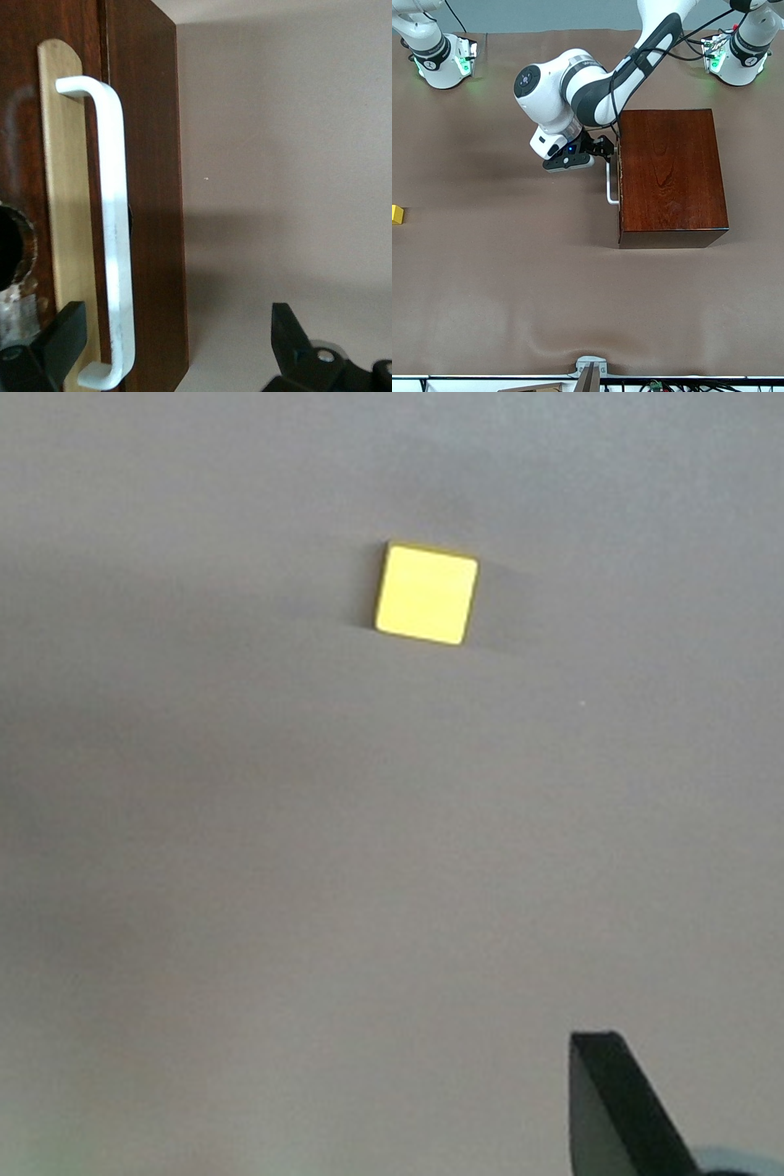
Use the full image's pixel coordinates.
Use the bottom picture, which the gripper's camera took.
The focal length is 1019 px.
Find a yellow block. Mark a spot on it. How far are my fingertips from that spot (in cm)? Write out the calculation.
Where the fingertips would meet: pixel (272, 1054), depth ≈ 16.4 cm
Yellow block: pixel (426, 598), depth ≈ 57.5 cm
Ahead = object depth - fingertip depth = 57.5 - 16.4 = 41.1 cm
Right of the fingertips ≈ 6.0 cm
Down from the fingertips ≈ -10.9 cm
Total distance = sqrt(ahead^2 + right^2 + down^2) = sqrt(41.1^2 + 6.0^2 + (-10.9)^2) = 42.9 cm
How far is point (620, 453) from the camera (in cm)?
59.7
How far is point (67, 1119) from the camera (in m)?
0.709
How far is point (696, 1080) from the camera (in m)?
0.684
